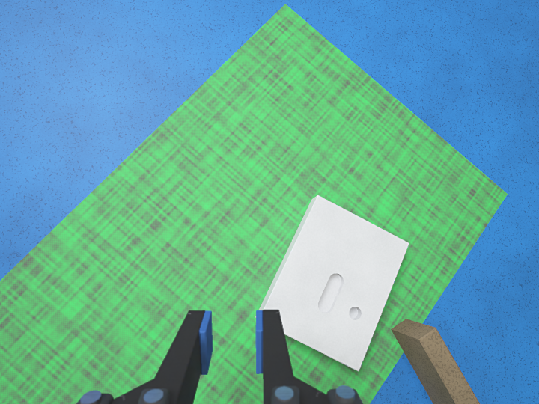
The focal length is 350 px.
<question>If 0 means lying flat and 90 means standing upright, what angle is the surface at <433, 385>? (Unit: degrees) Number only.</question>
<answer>90</answer>
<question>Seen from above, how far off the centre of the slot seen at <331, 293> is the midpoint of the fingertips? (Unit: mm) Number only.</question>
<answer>61</answer>
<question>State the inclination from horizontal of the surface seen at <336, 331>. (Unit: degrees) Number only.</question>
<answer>0</answer>
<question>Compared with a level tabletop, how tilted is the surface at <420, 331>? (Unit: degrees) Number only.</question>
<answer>90</answer>
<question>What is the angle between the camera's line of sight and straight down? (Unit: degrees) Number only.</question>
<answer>13</answer>
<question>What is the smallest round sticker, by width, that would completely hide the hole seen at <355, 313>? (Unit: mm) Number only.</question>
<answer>8</answer>
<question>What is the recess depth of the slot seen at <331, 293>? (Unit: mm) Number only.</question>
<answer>4</answer>
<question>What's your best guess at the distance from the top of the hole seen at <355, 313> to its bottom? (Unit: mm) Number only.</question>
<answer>5</answer>
